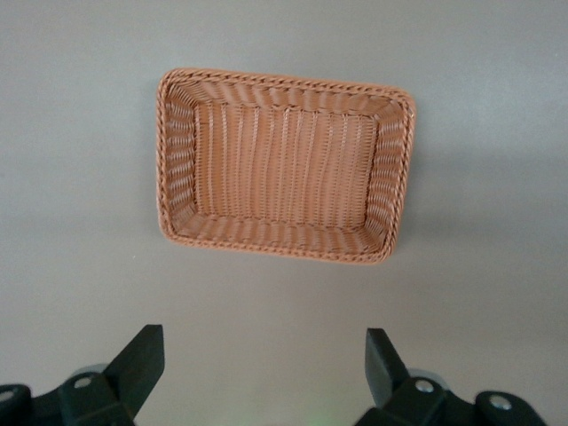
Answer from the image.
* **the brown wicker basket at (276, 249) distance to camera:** 50.3 cm.
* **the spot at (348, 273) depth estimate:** 57.0 cm.
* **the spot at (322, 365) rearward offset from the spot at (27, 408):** 51.7 cm.
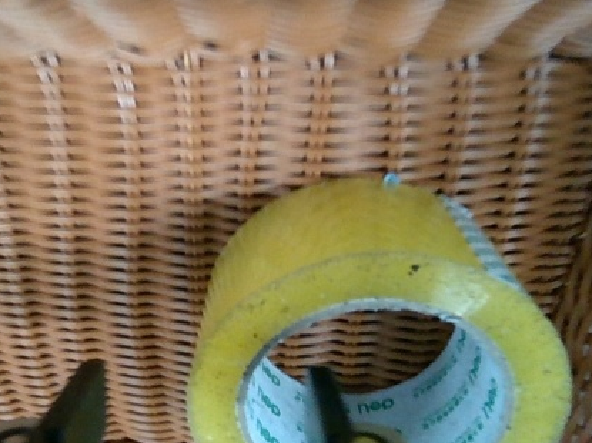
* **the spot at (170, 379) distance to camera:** 22.6 cm.
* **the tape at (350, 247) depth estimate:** 15.1 cm.
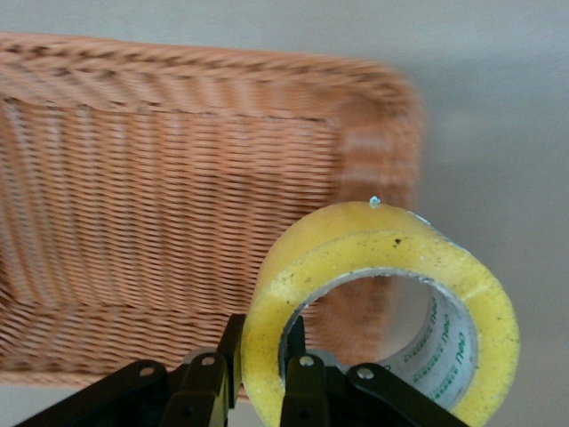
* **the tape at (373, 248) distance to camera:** 12.1 cm.
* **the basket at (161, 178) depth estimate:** 25.7 cm.
